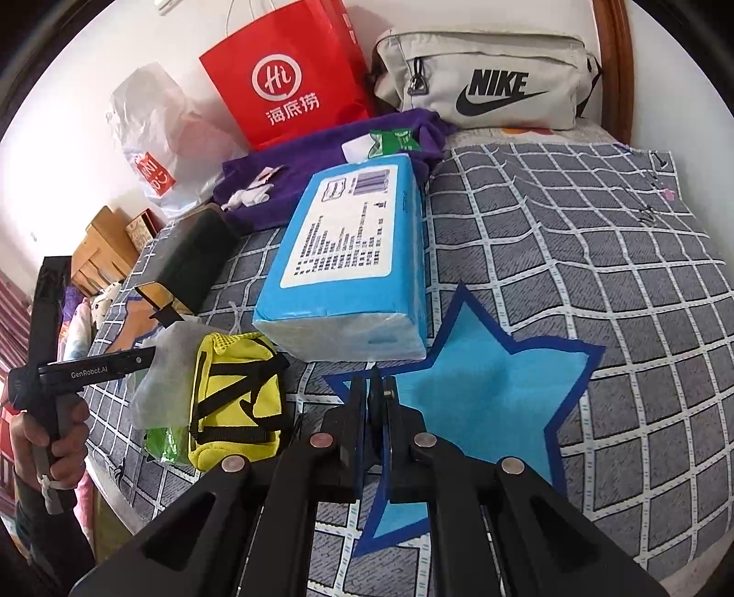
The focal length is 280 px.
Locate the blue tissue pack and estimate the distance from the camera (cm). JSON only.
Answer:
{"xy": [348, 262], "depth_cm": 14.7}

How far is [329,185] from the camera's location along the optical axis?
203 mm

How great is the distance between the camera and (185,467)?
16.3cm

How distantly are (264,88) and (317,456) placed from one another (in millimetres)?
495

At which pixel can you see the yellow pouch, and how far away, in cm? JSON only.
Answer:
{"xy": [235, 395], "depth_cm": 16.4}

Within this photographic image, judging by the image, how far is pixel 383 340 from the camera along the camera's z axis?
0.148 m

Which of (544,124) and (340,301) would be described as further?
(544,124)

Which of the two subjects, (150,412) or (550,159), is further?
(550,159)

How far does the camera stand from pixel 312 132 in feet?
1.285

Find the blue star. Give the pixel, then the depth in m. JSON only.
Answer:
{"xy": [481, 403], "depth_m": 0.136}

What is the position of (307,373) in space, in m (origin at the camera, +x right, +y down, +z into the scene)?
(-0.043, 0.040, 0.180)

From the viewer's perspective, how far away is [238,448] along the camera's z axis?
140mm

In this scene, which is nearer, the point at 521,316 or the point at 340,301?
the point at 340,301

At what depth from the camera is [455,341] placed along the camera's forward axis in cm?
16.5

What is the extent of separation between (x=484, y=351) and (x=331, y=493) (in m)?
0.120

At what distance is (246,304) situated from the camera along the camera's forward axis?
0.243 meters

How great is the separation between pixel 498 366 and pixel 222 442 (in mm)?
169

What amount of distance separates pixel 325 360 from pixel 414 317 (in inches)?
2.90

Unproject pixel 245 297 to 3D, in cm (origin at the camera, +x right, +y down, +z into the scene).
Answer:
(-12.0, -1.4, 24.7)

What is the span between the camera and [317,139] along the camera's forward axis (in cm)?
39.1
